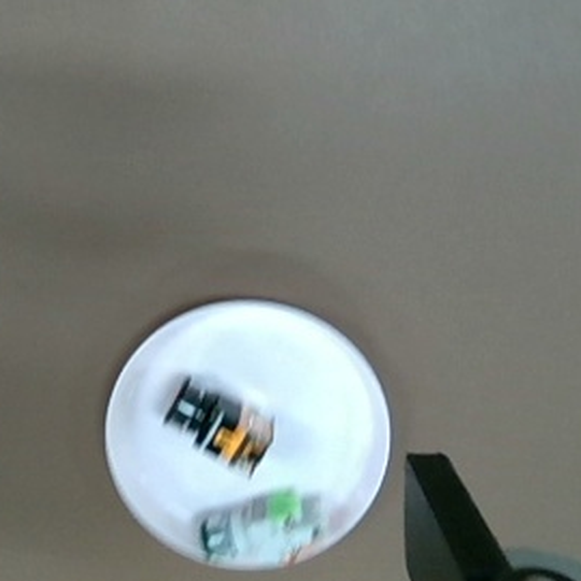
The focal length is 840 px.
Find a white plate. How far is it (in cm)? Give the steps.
Location: (274, 358)
Opposite edges: (106, 430), (388, 430)
Size in pixels = 388 − 106 = 282 px
Physical size ≈ 18.5 cm
Distance from the camera = focal length × physical size / size in pixels = 840 × 18.5 / 282 = 55.1 cm
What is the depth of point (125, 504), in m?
0.572
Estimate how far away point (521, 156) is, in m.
0.518
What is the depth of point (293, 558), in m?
0.546
